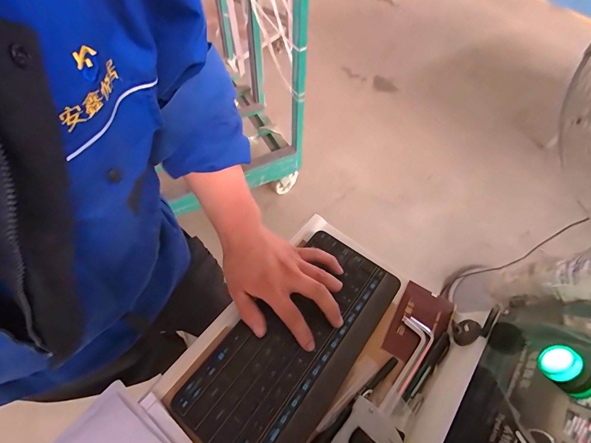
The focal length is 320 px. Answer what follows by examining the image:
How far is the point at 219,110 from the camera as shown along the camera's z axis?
1.217 ft

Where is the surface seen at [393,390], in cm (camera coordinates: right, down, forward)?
(11.1, 19.2, 35.9)

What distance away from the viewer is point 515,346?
1.106 feet

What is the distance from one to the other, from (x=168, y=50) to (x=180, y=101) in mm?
74

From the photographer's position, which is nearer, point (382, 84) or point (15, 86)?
point (15, 86)

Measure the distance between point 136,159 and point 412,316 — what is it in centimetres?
37.2

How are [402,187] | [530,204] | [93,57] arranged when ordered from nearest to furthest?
[93,57] → [530,204] → [402,187]

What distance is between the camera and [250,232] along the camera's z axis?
15.13 inches

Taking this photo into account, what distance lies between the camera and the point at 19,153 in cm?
17.1

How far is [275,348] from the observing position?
1.212ft

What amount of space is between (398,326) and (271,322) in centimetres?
16.4

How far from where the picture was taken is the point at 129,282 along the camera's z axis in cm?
38.7

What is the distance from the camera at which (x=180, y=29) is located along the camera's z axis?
252 millimetres

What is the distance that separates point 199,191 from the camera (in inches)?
15.60

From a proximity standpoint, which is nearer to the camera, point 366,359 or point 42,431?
point 366,359

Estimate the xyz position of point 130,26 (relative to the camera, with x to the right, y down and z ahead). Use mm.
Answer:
(-127, -149, 242)

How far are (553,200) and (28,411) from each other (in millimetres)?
2381

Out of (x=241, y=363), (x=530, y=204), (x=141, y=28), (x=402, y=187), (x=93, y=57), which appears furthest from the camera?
(x=402, y=187)

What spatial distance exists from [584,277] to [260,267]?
324 millimetres

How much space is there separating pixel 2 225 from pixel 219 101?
250 mm

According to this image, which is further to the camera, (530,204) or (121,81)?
(530,204)

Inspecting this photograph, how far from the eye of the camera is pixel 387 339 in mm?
400

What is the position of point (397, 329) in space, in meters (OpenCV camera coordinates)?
(0.131, 0.139, 0.406)
